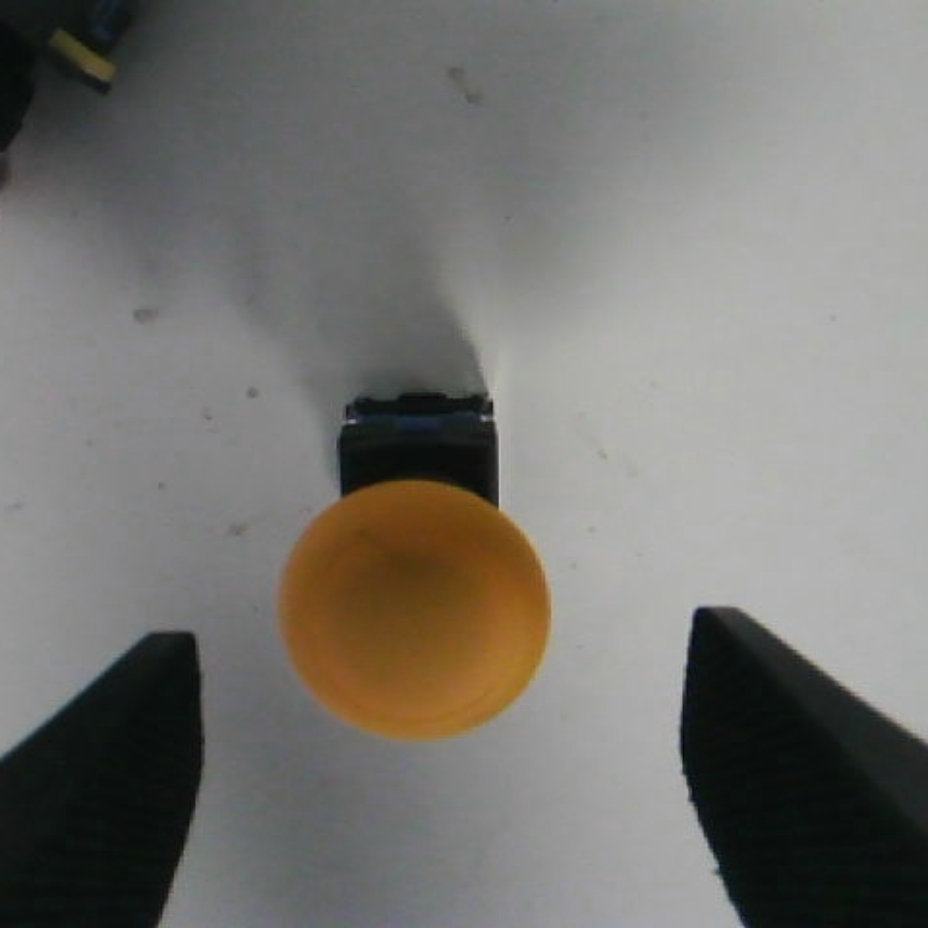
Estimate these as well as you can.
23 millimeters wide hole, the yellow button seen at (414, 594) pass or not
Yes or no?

no

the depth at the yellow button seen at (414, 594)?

0.130 meters

